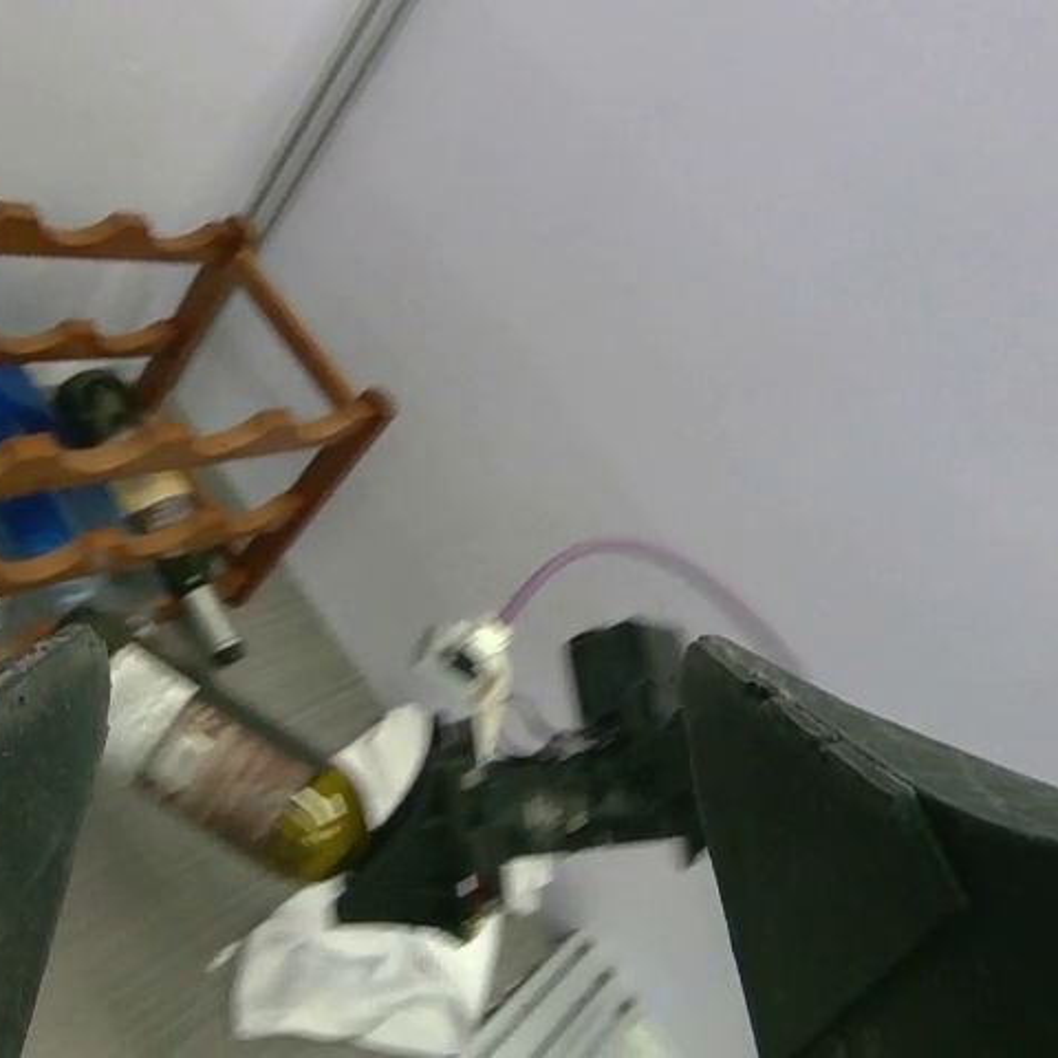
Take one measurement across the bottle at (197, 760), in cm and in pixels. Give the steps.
Actual span ≈ 6.6 cm
Opposite edges: (169, 805), (237, 699)
Span in the image = √((237 - 169)² + (805 - 699)²) = 126 px
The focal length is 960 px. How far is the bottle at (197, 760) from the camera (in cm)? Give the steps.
Distance from the camera = focal length · actual span / span in the image = 960 · 6.6 / 126 = 50.3 cm
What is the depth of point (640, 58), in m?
0.72
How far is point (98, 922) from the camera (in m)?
0.64
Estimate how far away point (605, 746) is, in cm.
52.3
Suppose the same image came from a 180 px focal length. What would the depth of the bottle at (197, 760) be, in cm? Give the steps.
Distance from the camera = focal length · actual span / span in the image = 180 · 6.6 / 126 = 9.4 cm
